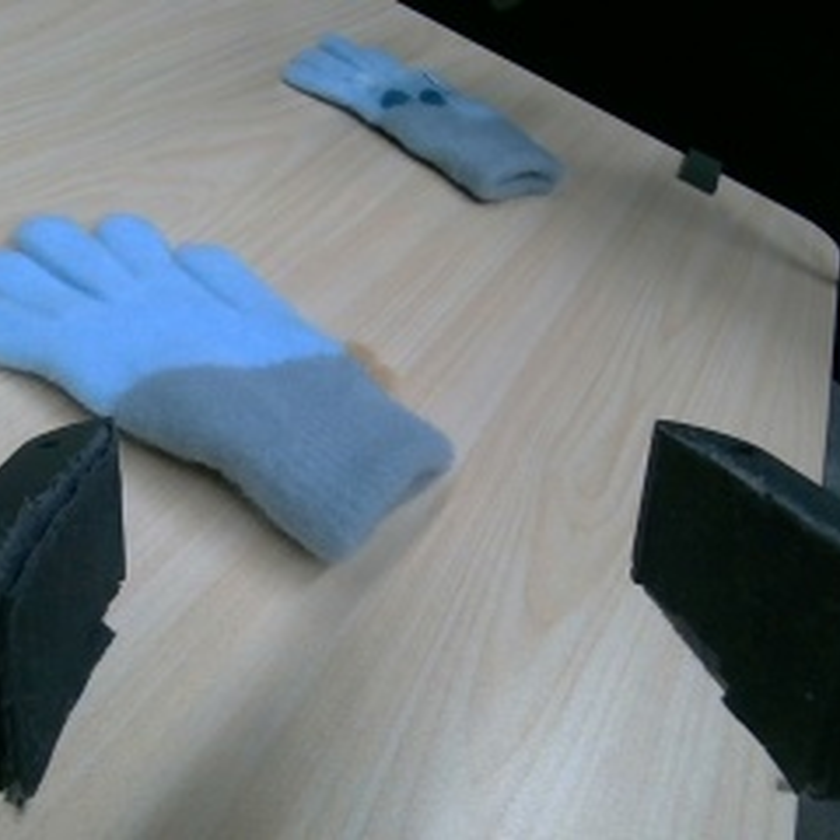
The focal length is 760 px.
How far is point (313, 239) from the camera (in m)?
0.27
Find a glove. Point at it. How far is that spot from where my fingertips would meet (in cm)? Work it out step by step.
Where the fingertips would meet: at (379, 470), depth ~ 11.4 cm
Glove: at (141, 323), depth ~ 20.1 cm
Ahead = object depth - fingertip depth = 20.1 - 11.4 = 8.7 cm
Right of the fingertips ~ -5.6 cm
Down from the fingertips ~ -3.3 cm
Distance = sqrt(ahead**2 + right**2 + down**2) = sqrt(8.7**2 + (-5.6)**2 + (-3.3)**2) = 10.9 cm
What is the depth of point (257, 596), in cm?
16.9
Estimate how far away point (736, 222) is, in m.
0.39
